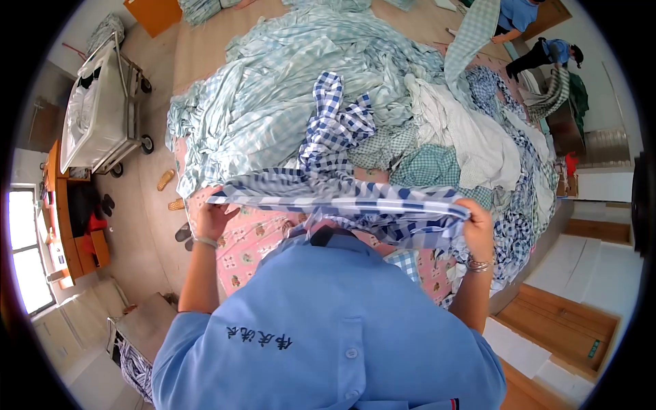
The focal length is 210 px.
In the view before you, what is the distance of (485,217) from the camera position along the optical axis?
27.3 cm

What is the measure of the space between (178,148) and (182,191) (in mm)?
324

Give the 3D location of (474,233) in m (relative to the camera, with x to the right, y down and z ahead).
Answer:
(0.240, 0.047, 0.287)

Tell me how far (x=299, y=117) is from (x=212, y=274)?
93.0 cm

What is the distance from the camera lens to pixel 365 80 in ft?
3.63

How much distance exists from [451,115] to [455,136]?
0.15m

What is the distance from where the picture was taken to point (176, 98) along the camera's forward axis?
1084 mm

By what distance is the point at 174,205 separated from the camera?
1.39m

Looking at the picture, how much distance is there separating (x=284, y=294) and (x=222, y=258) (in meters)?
1.27

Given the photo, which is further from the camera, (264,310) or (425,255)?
(425,255)

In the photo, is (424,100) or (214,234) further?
(424,100)

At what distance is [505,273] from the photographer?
116.5 centimetres

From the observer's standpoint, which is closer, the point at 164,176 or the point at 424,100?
the point at 424,100

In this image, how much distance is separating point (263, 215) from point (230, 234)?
258 mm

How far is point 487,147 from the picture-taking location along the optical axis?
1.11 m

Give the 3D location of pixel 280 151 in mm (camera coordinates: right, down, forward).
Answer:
(-282, -305, 1142)

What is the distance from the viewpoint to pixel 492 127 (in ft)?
3.72

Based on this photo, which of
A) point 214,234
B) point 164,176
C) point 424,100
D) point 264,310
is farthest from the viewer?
point 164,176

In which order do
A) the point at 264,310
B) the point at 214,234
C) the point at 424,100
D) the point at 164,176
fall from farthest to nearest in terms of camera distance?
the point at 164,176
the point at 424,100
the point at 214,234
the point at 264,310

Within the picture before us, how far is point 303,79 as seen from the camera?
1008 mm

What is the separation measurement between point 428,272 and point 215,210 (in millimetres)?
1511

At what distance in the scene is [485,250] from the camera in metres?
0.28

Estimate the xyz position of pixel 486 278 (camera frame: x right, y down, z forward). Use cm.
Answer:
(28.6, 13.3, 28.7)
